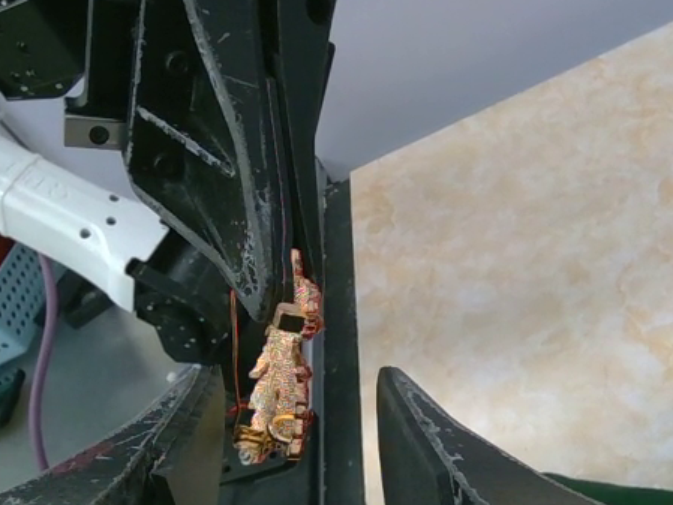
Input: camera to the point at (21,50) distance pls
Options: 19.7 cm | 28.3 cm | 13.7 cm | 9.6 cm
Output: 28.3 cm
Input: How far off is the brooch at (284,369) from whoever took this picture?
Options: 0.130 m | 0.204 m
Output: 0.130 m
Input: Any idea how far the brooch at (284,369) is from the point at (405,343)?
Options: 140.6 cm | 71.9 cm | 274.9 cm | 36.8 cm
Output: 36.8 cm
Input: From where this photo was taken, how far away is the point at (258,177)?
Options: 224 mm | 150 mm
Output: 150 mm
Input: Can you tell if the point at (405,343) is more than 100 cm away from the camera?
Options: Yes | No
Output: No
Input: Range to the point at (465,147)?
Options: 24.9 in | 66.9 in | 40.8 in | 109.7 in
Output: 24.9 in
